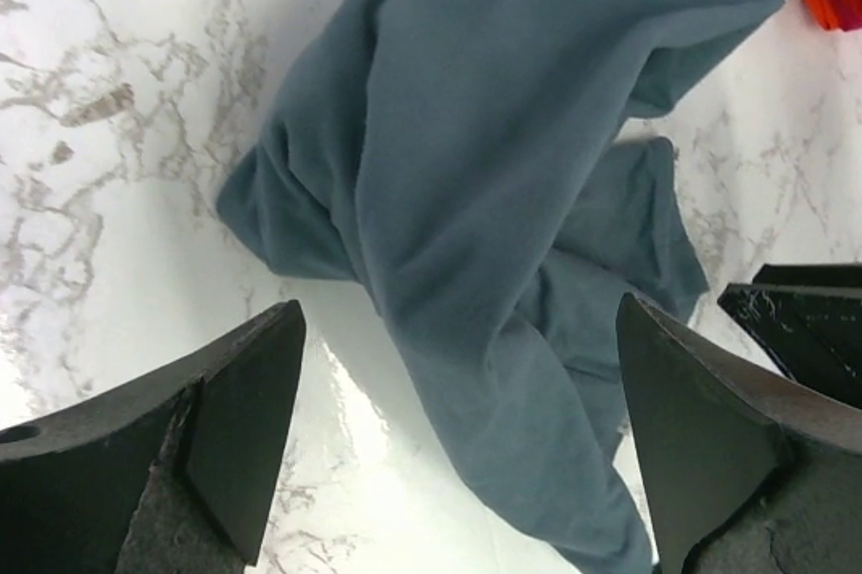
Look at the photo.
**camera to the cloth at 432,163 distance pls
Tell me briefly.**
Roughly 0.197 m from the viewpoint.

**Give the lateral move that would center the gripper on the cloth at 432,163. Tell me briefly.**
From here, 0.008 m left.

